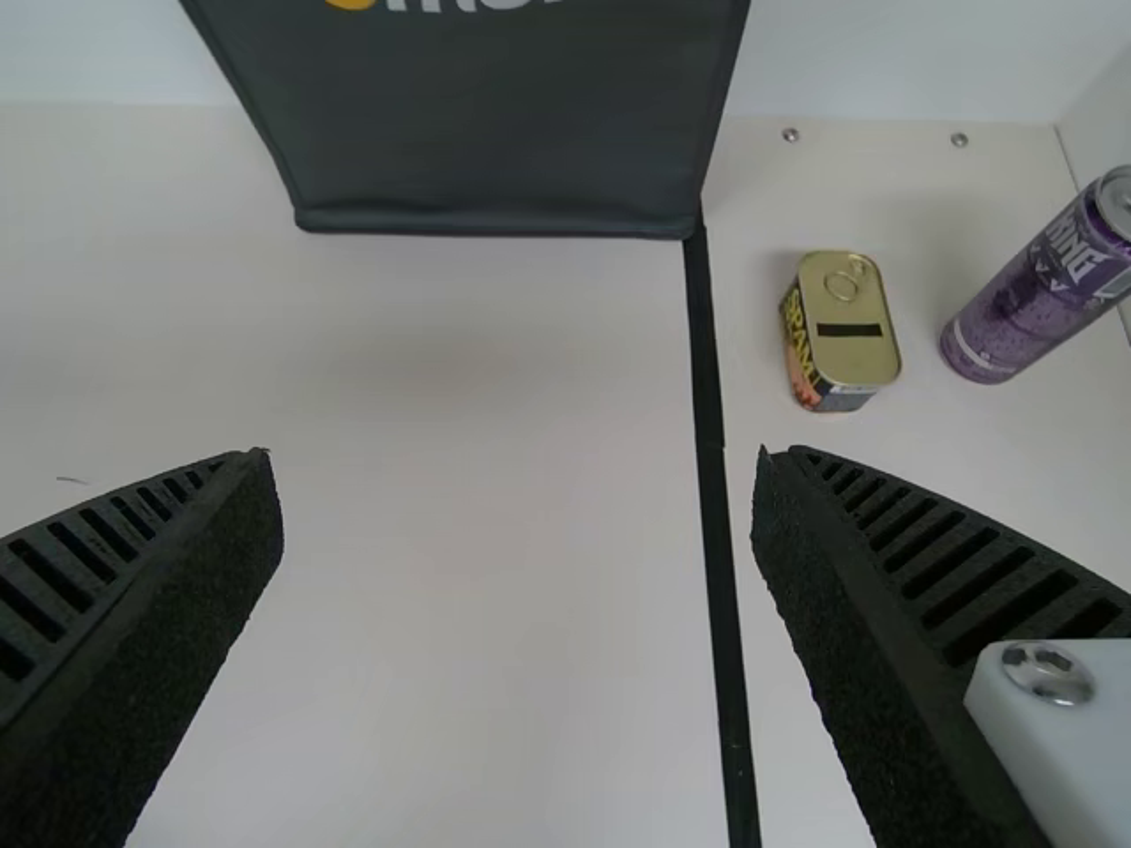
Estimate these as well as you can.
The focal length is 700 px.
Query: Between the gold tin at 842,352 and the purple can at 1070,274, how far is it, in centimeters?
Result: 12.5 centimeters
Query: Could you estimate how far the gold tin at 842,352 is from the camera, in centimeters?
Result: 44.0 centimeters
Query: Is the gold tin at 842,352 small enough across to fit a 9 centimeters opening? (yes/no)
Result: yes
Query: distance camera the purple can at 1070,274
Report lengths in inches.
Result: 14.9 inches
